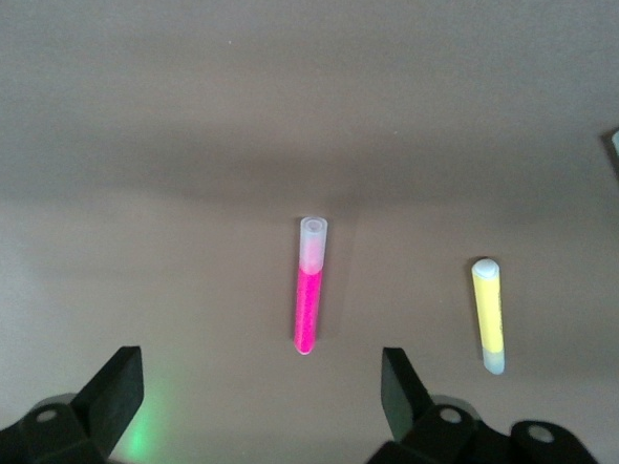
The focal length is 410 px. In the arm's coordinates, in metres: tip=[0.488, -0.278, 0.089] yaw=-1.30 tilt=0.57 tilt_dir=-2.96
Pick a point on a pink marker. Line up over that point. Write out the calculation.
Pink marker: at (313, 227)
Where the gripper would land: (276, 222)
Error right in the picture: about 0.022 m
Error up in the picture: about 0.000 m
Picture right, in the arm's axes = (cos(yaw), sin(yaw)) = (cos(-1.30), sin(-1.30)) = (0.267, -0.964)
Picture up, in the arm's axes = (-sin(yaw), cos(yaw)) = (0.964, 0.267)
Move = error right * picture right + error up * picture up = 0.022 * (0.267, -0.964) + 0.000 * (0.964, 0.267) = (0.006, -0.021) m
Target = tip + move = (0.488, -0.278) + (0.006, -0.021) = (0.494, -0.299) m
Length of the move = sqrt(0.006^2 + (-0.021)^2) = 0.022 m
Lined up to begin with (within 0.02 m)? 0.022 >= 0.02, so no
